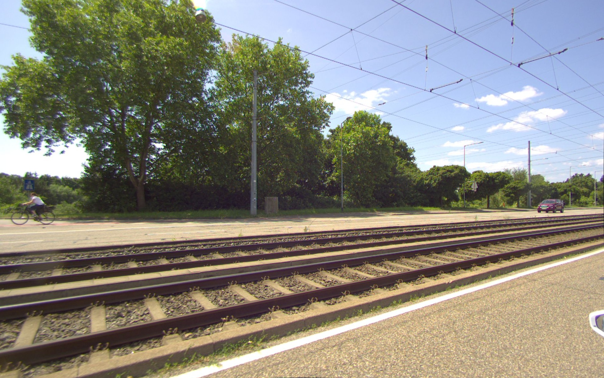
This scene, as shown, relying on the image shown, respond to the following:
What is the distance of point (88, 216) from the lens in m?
23.3

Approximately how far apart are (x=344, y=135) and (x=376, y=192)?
25.7 feet

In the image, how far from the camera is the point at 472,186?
41.2 meters

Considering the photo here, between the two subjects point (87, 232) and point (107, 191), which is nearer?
point (87, 232)

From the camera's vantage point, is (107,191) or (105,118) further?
(105,118)

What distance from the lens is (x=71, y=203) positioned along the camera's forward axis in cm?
2677

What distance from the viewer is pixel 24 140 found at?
81.6ft

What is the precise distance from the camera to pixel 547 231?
46.3ft

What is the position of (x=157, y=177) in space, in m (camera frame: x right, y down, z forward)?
(-15.30, -1.34, 32.27)

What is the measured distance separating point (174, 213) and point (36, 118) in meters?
11.5

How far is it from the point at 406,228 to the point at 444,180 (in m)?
29.4

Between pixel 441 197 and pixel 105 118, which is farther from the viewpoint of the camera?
pixel 441 197

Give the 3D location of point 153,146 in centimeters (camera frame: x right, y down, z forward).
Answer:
(-1602, -454, 3298)

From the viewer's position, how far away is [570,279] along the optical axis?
18.9 feet

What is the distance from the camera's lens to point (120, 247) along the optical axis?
7.99 m

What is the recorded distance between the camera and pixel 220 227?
14.6 m

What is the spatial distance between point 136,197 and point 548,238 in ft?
95.5

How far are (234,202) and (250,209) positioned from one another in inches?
226

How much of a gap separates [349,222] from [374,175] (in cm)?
1886

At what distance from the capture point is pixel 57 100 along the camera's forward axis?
77.6 ft

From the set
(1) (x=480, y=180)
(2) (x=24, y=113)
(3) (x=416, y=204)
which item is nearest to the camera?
(2) (x=24, y=113)

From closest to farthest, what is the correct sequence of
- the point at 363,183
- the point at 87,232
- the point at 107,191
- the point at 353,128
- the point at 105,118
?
the point at 87,232 → the point at 107,191 → the point at 105,118 → the point at 363,183 → the point at 353,128

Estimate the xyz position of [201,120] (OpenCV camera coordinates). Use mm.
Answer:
(-8654, -5740, 26168)
